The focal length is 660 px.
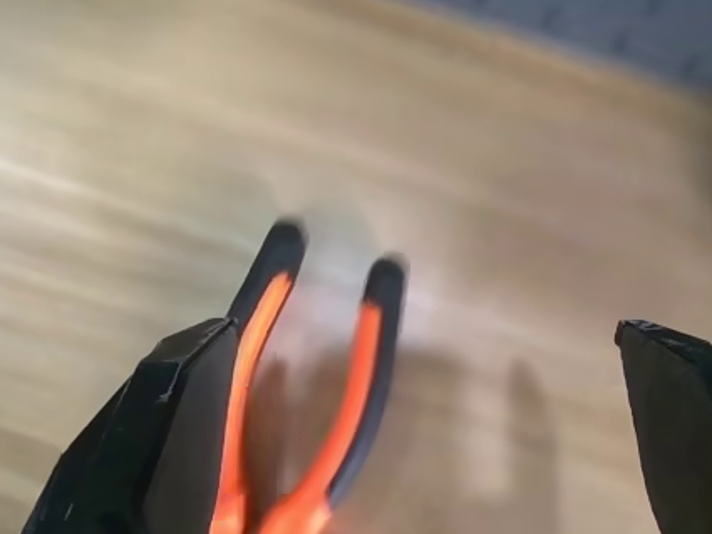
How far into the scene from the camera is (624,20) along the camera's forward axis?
7.86 inches

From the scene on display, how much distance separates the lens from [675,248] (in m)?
0.216

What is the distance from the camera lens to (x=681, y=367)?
101 mm

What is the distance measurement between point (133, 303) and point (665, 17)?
184mm

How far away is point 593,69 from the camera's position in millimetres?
225

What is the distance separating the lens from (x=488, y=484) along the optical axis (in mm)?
205

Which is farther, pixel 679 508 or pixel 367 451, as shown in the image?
pixel 367 451

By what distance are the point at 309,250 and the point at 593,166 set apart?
3.89 inches

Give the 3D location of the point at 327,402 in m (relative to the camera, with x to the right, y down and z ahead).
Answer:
(-0.009, 0.043, 0.210)

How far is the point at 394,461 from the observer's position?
206mm

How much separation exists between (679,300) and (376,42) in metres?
0.132

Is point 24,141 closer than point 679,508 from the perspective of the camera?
No

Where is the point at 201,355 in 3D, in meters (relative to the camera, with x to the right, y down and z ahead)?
(-0.024, 0.014, 0.104)

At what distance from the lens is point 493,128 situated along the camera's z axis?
223 mm

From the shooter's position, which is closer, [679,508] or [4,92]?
[679,508]

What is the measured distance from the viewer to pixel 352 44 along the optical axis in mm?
227

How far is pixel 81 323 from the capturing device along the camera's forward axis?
21.4 centimetres

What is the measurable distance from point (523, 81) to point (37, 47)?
0.165 metres

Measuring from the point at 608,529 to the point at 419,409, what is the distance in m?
0.071

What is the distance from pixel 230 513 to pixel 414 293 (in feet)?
0.288

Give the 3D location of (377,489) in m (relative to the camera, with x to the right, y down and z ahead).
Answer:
(0.007, 0.070, 0.205)
